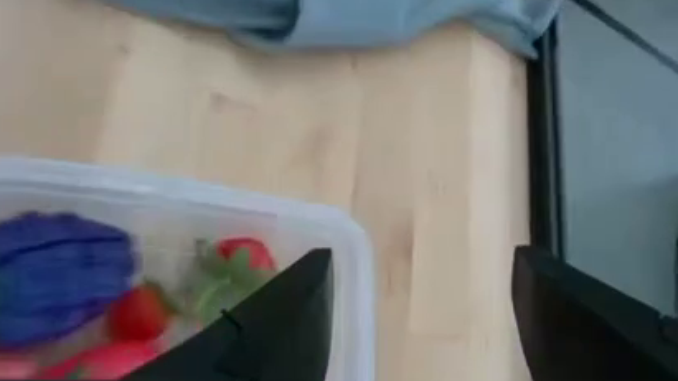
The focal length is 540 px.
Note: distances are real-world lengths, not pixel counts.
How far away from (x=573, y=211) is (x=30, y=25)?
1876 mm

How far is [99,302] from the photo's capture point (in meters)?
0.207

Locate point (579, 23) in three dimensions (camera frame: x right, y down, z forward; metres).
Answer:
(0.999, -0.691, 2.137)

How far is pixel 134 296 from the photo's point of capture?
227 mm

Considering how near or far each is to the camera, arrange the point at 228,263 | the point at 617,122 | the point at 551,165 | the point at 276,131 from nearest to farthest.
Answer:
the point at 228,263
the point at 276,131
the point at 551,165
the point at 617,122

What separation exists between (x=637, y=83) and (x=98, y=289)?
2575mm

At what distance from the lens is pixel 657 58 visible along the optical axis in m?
2.444

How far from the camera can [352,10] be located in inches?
11.92

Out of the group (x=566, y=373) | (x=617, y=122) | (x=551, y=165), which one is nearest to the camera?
(x=566, y=373)

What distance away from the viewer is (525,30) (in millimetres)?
423

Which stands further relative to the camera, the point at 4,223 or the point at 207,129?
the point at 207,129

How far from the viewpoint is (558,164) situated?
16.04 inches

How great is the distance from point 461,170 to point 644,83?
2.393 meters

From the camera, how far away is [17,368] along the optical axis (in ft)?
0.637

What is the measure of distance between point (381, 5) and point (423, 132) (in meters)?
0.090

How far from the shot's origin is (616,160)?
81.45 inches

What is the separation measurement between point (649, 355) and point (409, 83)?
1.044ft

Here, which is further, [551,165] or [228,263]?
[551,165]

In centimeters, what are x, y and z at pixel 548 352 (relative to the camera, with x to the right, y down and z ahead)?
(3.4, 2.6, 8.6)

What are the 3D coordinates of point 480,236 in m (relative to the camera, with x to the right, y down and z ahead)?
(0.099, 0.032, 0.369)

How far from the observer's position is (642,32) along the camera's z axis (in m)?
2.419

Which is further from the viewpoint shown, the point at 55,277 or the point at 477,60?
the point at 477,60

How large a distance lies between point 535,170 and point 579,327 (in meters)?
0.357
